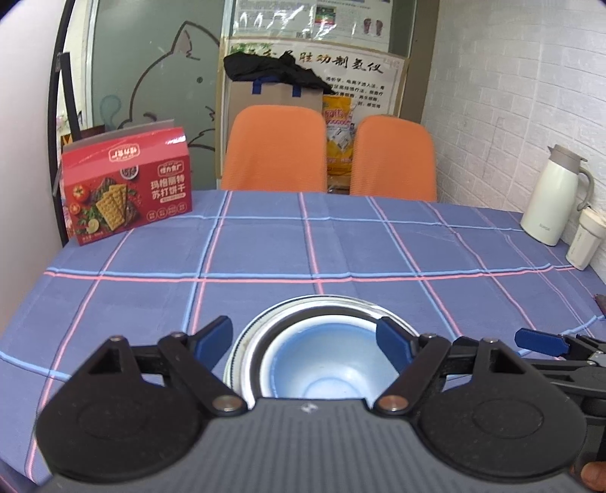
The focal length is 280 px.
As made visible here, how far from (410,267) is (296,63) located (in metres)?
1.202

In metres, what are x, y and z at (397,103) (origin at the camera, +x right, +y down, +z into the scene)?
(0.439, -0.782, 1.295)

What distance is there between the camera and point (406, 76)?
3.911 feet

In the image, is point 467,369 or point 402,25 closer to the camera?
point 467,369

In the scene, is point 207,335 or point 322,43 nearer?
point 207,335

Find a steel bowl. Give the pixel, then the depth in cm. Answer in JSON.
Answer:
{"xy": [248, 352], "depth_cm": 18.7}

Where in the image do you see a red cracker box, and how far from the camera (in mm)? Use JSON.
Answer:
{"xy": [126, 186], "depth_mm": 363}

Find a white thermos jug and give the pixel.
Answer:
(555,199)

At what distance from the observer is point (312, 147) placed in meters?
0.903

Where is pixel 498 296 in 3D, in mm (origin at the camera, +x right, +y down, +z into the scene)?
(279, 67, 357)

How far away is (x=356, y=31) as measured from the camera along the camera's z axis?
1047 millimetres

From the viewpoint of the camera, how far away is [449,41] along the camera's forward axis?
3.109 feet

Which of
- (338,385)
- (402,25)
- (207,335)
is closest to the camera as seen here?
(207,335)

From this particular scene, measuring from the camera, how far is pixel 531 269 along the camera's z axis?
0.435 meters

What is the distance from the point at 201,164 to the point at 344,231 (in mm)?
1220

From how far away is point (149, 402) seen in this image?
0.053 m

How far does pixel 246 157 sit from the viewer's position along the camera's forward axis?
35.48 inches

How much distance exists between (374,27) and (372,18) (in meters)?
0.051

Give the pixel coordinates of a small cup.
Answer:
[584,242]

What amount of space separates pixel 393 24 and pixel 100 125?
1.630 meters

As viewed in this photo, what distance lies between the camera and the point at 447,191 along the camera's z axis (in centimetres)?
115.9

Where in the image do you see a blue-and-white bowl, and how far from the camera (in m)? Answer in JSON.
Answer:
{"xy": [325, 364], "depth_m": 0.213}
